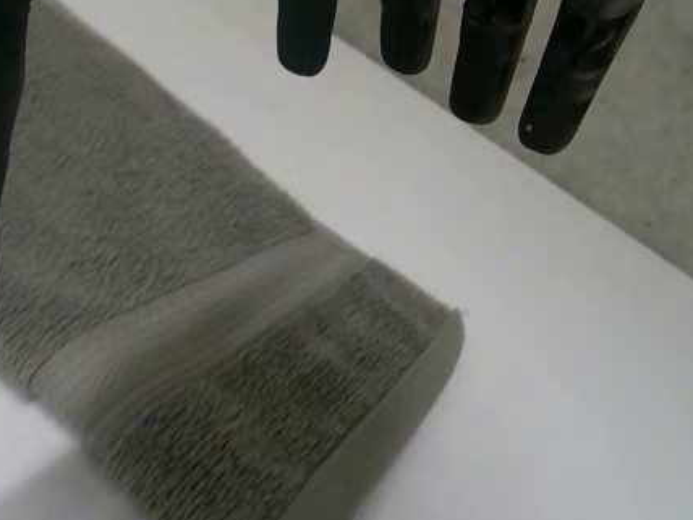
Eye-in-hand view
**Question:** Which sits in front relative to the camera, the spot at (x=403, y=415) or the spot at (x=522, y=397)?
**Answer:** the spot at (x=403, y=415)

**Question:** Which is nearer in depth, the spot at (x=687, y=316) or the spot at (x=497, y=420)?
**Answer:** the spot at (x=497, y=420)

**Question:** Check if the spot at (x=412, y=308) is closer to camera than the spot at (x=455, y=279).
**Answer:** yep

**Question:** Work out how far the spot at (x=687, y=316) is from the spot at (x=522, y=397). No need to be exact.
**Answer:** 29 cm

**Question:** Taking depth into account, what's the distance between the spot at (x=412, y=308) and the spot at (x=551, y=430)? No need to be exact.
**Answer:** 9 cm

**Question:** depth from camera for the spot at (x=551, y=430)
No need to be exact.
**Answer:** 32 cm

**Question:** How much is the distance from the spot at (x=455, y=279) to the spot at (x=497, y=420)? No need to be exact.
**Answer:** 11 cm

